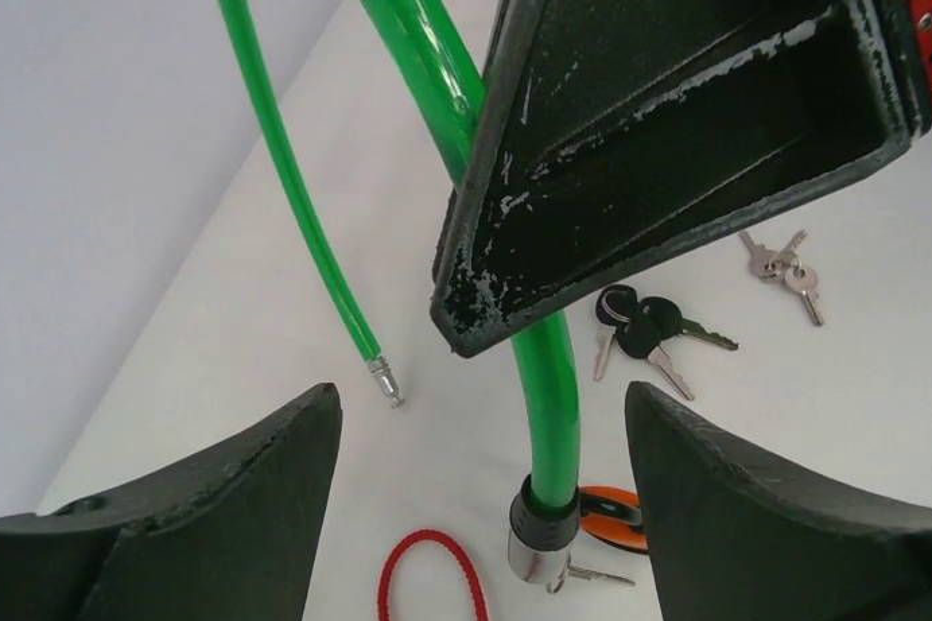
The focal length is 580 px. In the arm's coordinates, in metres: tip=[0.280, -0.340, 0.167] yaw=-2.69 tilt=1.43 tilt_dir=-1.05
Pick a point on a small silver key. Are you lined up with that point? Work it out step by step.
Small silver key: at (800, 276)
Where the gripper would land if lowered vertically: (644, 509)
Gap right in the picture ≈ 0.092 m
Gap up in the picture ≈ 0.100 m
Picture right, in the arm's axes = (cos(yaw), sin(yaw)) = (cos(-2.69), sin(-2.69)) = (-0.900, -0.436)
Picture up, in the arm's axes = (-sin(yaw), cos(yaw)) = (0.436, -0.900)
Move = gap right × picture right + gap up × picture up = 0.092 × (-0.900, -0.436) + 0.100 × (0.436, -0.900) = (-0.039, -0.130) m
Goal = tip + move = (0.280, -0.340) + (-0.039, -0.130) = (0.241, -0.470) m
Length of the move = √((-0.039)² + (-0.130)²) = 0.136 m
Lined up (within 0.02 m)? 0.136 ≥ 0.02, so no
